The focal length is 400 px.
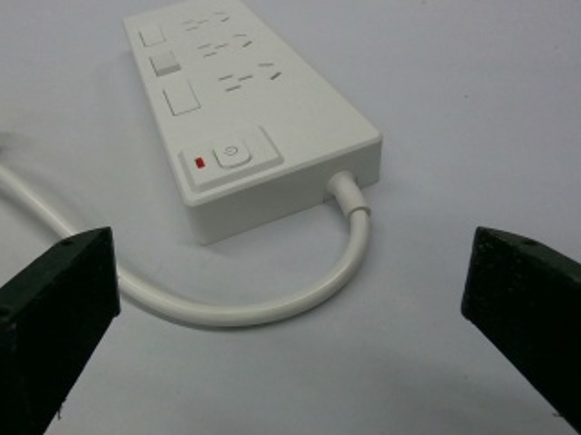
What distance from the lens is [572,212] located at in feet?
0.539

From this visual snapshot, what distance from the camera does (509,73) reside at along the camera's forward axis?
0.768ft

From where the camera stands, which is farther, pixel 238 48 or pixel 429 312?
pixel 238 48

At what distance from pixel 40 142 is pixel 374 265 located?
204 mm

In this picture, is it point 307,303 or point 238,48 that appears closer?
point 307,303

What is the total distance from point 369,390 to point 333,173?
8.4cm

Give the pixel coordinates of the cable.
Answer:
(233, 309)

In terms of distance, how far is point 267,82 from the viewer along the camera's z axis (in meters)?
0.200

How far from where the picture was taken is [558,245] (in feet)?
0.508

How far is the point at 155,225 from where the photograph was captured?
17.2 cm

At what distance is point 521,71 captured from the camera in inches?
9.22

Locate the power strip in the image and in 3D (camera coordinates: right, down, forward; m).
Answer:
(246, 107), at (-0.021, -0.052, 0.186)

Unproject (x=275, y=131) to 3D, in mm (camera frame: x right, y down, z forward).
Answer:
(-7, -38, 173)

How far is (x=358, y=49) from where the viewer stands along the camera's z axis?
10.48 inches

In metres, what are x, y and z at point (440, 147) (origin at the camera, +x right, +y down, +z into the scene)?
(0.071, -0.033, 0.196)

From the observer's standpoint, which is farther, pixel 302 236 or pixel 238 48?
pixel 238 48

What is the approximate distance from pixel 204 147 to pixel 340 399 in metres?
0.109

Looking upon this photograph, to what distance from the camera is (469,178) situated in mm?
181

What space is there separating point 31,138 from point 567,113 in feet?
0.964
